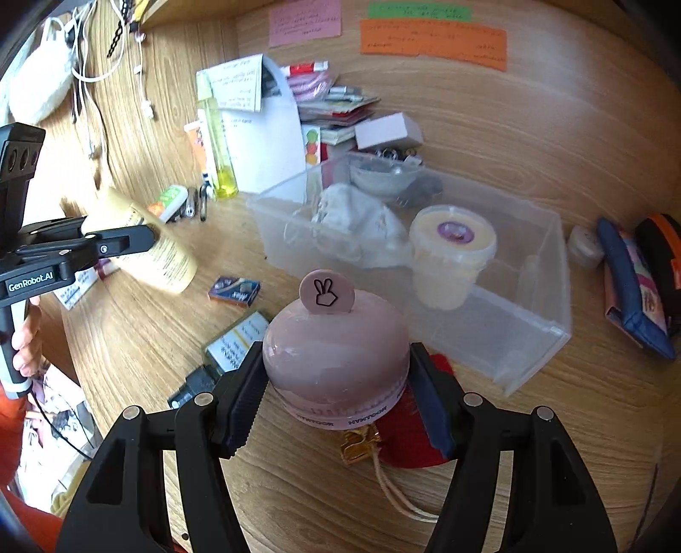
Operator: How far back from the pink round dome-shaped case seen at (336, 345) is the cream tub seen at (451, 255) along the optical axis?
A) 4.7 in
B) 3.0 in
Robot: B
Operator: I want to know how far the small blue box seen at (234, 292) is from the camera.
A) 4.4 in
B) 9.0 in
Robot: B
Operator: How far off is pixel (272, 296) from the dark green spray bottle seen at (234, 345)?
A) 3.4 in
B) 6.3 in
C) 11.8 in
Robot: A
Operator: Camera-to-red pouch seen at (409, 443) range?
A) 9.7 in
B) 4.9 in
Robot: B
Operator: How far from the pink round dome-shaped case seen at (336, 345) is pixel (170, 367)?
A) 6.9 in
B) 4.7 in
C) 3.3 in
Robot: A
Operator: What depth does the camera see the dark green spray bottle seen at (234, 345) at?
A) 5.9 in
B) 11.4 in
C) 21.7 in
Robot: A
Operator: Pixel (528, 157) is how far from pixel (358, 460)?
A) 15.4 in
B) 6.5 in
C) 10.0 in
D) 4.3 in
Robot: A
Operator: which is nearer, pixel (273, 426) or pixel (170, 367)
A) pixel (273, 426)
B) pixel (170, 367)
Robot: A
